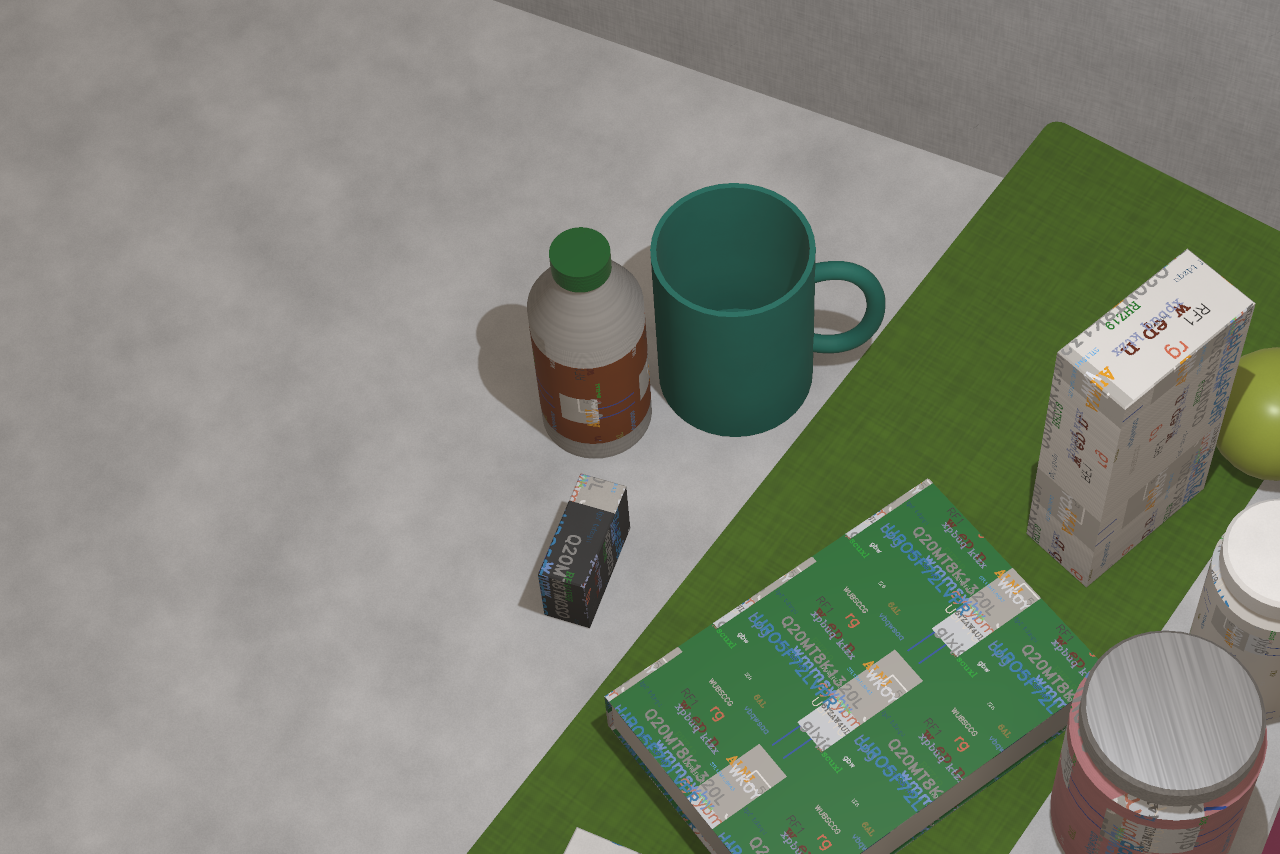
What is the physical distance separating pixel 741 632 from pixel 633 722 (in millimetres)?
71

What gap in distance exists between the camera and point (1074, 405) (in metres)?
1.183

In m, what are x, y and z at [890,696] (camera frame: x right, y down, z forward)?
(0.121, 0.130, 1.226)

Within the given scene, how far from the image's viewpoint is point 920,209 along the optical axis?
4.663 ft

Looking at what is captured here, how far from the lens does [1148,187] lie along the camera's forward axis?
1.422m

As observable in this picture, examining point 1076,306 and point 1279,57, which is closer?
point 1076,306

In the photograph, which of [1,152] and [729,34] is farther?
[729,34]

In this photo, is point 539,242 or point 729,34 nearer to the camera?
point 539,242

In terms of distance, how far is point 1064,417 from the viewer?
47.17 inches

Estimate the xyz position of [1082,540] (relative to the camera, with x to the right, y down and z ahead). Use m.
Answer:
(0.219, 0.056, 1.261)

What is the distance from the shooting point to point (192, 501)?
134.1 centimetres

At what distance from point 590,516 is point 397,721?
5.52 inches

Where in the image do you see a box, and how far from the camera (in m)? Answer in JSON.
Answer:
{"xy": [1136, 415], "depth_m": 1.164}

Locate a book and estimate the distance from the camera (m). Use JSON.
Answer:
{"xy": [856, 692], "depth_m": 1.228}

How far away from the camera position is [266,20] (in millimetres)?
1517

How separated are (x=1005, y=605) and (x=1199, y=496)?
0.454ft

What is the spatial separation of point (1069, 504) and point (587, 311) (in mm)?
255

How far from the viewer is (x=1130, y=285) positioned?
1.387 metres

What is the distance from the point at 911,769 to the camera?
1.205 m
